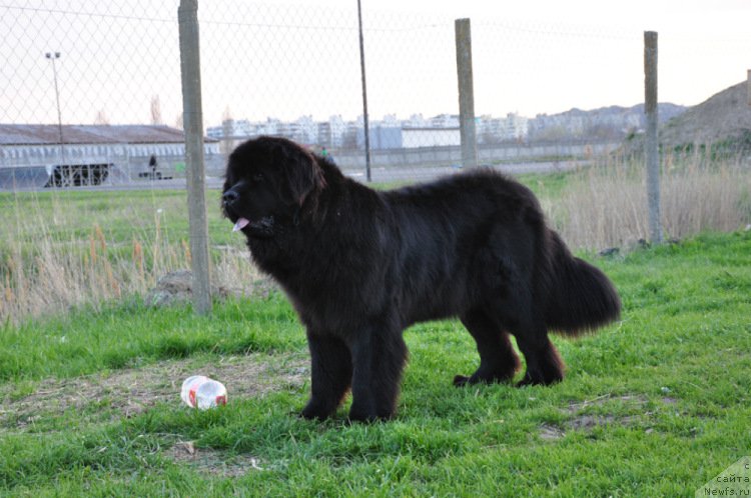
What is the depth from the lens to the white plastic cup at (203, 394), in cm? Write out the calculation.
Edge pixels: (180, 393), (227, 393)
Physical size parallel to the image plane: about 29.9 cm
Apparent size = 227 - 180 = 47 px
Focal length: about 730 px
Distance = focal length * physical size / apparent size = 730 * 29.9 / 47 = 464.4 cm
